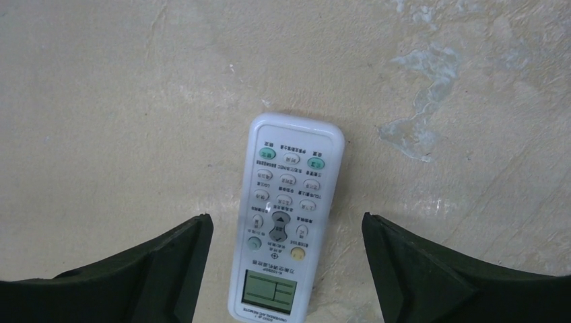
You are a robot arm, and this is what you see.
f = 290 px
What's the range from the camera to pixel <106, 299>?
Roughly 0.064 m.
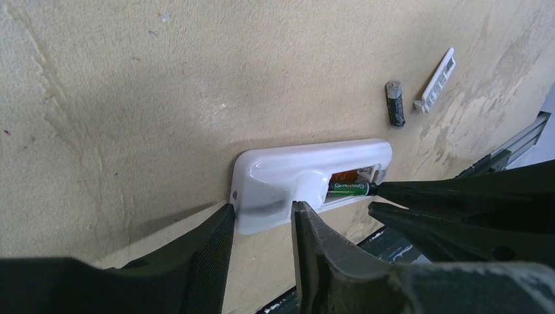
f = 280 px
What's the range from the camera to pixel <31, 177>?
Roughly 0.100 m.
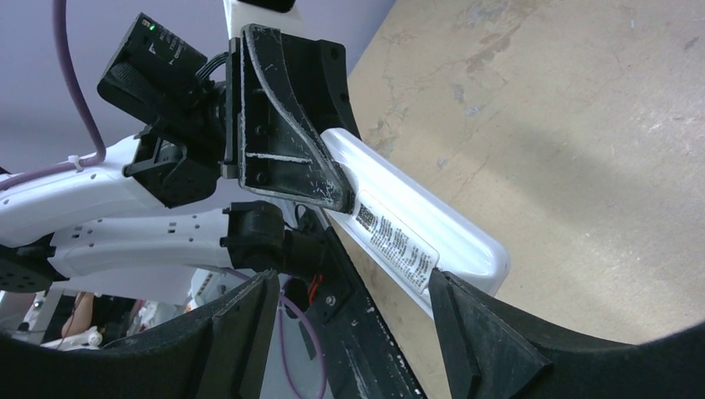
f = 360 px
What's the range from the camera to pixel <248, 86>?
Roughly 0.217 m.
